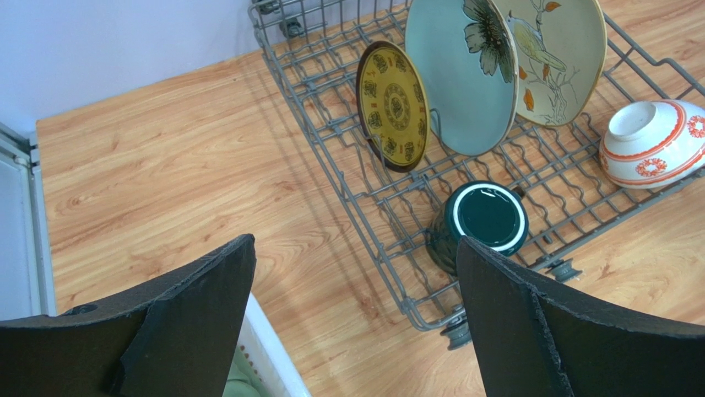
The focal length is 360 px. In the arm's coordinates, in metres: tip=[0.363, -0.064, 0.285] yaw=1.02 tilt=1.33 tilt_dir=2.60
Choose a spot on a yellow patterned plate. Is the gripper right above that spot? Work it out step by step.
Yellow patterned plate: at (393, 106)
Spot straight below the gripper: (363, 327)
Error right in the picture ≈ 0.037 m
Error up in the picture ≈ 0.246 m
Picture right, in the arm's axes = (cos(yaw), sin(yaw)) = (cos(1.02), sin(1.02)) = (0.523, 0.852)
Picture up, in the arm's axes = (-sin(yaw), cos(yaw)) = (-0.852, 0.523)
Move = error right · picture right + error up · picture up = 0.037 · (0.523, 0.852) + 0.246 · (-0.852, 0.523) = (-0.190, 0.160) m
Target = tip + move = (0.363, -0.064) + (-0.190, 0.160) = (0.173, 0.096) m
Length of the move = √((-0.190)² + 0.160²) = 0.248 m
Lined up (within 0.02 m)? 0.248 ≥ 0.02, so no
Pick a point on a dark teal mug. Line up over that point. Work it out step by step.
Dark teal mug: at (479, 224)
Spot straight below the gripper: (363, 327)
Error right in the picture ≈ 0.113 m
Error up in the picture ≈ 0.085 m
Picture right, in the arm's axes = (cos(yaw), sin(yaw)) = (cos(1.02), sin(1.02)) = (0.523, 0.852)
Picture up, in the arm's axes = (-sin(yaw), cos(yaw)) = (-0.852, 0.523)
Move = error right · picture right + error up · picture up = 0.113 · (0.523, 0.852) + 0.085 · (-0.852, 0.523) = (-0.013, 0.141) m
Target = tip + move = (0.363, -0.064) + (-0.013, 0.141) = (0.350, 0.077) m
Length of the move = √((-0.013)² + 0.141²) = 0.142 m
Lined up before moving (within 0.02 m)? 0.142 ≥ 0.02, so no
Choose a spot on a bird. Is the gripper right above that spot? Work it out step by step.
Bird: at (551, 60)
Spot straight below the gripper: (363, 327)
Error right in the picture ≈ 0.218 m
Error up in the picture ≈ 0.281 m
Picture right, in the arm's axes = (cos(yaw), sin(yaw)) = (cos(1.02), sin(1.02)) = (0.523, 0.852)
Picture up, in the arm's axes = (-sin(yaw), cos(yaw)) = (-0.852, 0.523)
Move = error right · picture right + error up · picture up = 0.218 · (0.523, 0.852) + 0.281 · (-0.852, 0.523) = (-0.125, 0.333) m
Target = tip + move = (0.363, -0.064) + (-0.125, 0.333) = (0.238, 0.269) m
Length of the move = √((-0.125)² + 0.333²) = 0.356 m
Lined up (within 0.02 m)? 0.356 ≥ 0.02, so no
